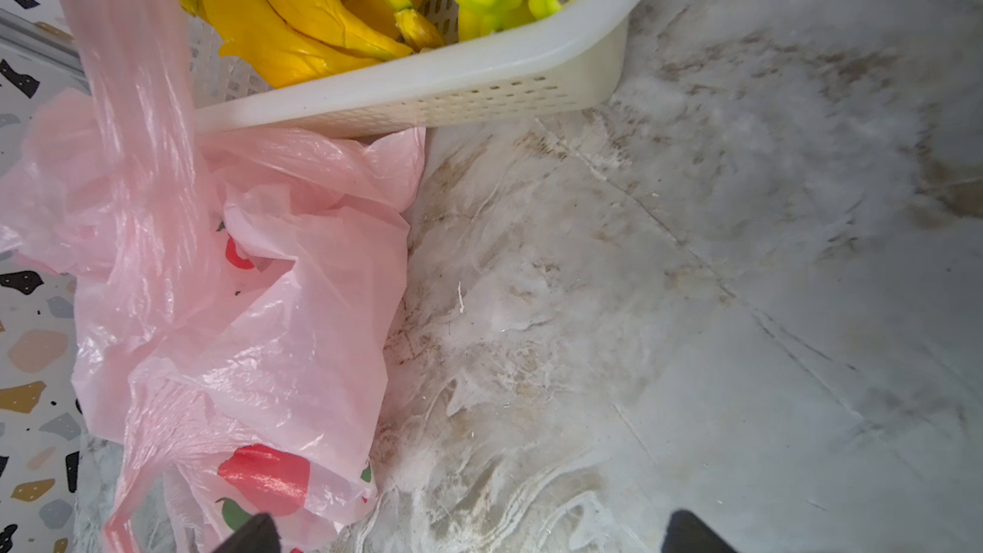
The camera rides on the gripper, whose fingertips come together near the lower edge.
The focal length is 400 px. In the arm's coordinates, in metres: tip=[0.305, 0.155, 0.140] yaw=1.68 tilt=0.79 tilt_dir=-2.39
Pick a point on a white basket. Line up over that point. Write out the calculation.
White basket: pixel (548, 68)
Going straight down, the gripper lands at: (605, 447)
Error right in the image ≈ 0.012 m, ignoring height (the point only appears left of the landing spot because of the viewpoint)
Error up in the image ≈ 0.121 m
Image right, in the arm's axes = (cos(yaw), sin(yaw)) = (cos(1.68), sin(1.68)) = (-0.109, 0.994)
Image up, in the arm's axes = (-sin(yaw), cos(yaw)) = (-0.994, -0.109)
Move = error right × image right + error up × image up = 0.012 × (-0.109, 0.994) + 0.121 × (-0.994, -0.109) = (-0.122, -0.001) m
New position = tip + move = (0.305, 0.155) + (-0.122, -0.001) = (0.183, 0.154) m
Distance to move = √((-0.122)² + (-0.001)²) = 0.122 m
Lined up before the move (within 0.02 m)? 0.122 ≥ 0.02, so no
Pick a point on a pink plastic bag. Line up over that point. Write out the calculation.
Pink plastic bag: pixel (232, 325)
Going straight down, the gripper lands at: (605, 447)
Error right in the image ≈ -0.143 m
Error up in the image ≈ 0.054 m
Image right, in the arm's axes = (cos(yaw), sin(yaw)) = (cos(1.68), sin(1.68)) = (-0.109, 0.994)
Image up, in the arm's axes = (-sin(yaw), cos(yaw)) = (-0.994, -0.109)
Move = error right × image right + error up × image up = -0.143 × (-0.109, 0.994) + 0.054 × (-0.994, -0.109) = (-0.038, -0.148) m
New position = tip + move = (0.305, 0.155) + (-0.038, -0.148) = (0.267, 0.007) m
Distance to move = √((-0.038)² + (-0.148)²) = 0.153 m
Lined up before the move (within 0.02 m)? 0.153 ≥ 0.02, so no
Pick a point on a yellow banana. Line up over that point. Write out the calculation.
Yellow banana: pixel (308, 5)
Going straight down, the gripper lands at: (605, 447)
Error right in the image ≈ -0.118 m
Error up in the image ≈ 0.208 m
Image right, in the arm's axes = (cos(yaw), sin(yaw)) = (cos(1.68), sin(1.68)) = (-0.109, 0.994)
Image up, in the arm's axes = (-sin(yaw), cos(yaw)) = (-0.994, -0.109)
Move = error right × image right + error up × image up = -0.118 × (-0.109, 0.994) + 0.208 × (-0.994, -0.109) = (-0.194, -0.140) m
New position = tip + move = (0.305, 0.155) + (-0.194, -0.140) = (0.111, 0.015) m
Distance to move = √((-0.194)² + (-0.140)²) = 0.239 m
Lined up before the move (within 0.02 m)? 0.239 ≥ 0.02, so no
